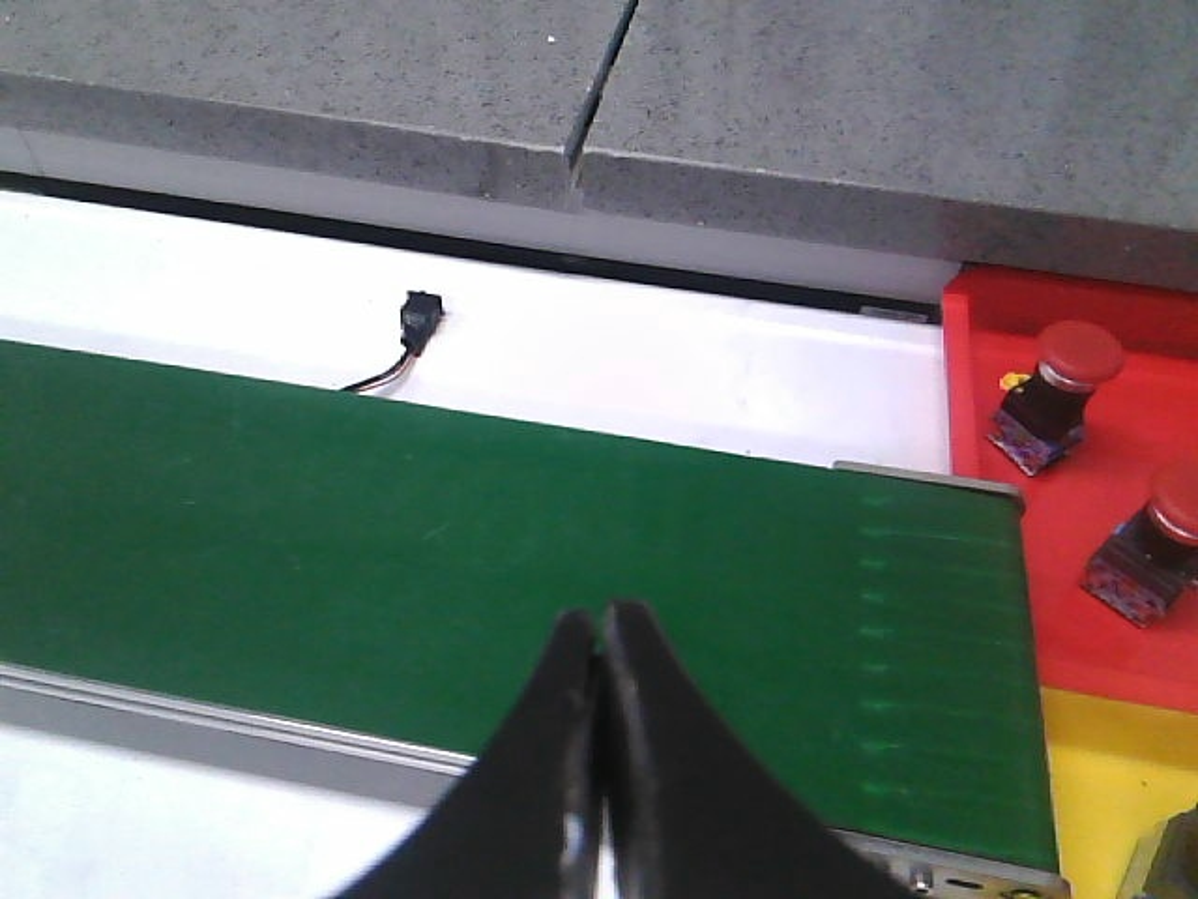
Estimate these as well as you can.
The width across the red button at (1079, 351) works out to 1.4 in.
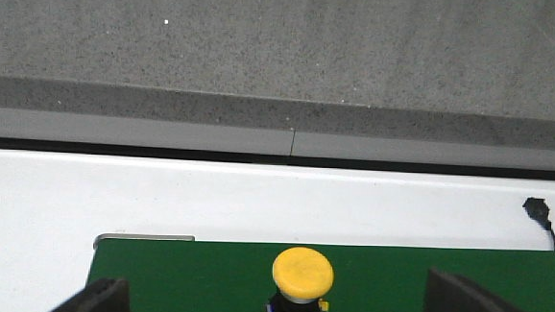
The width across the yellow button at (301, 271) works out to 1.3 in.
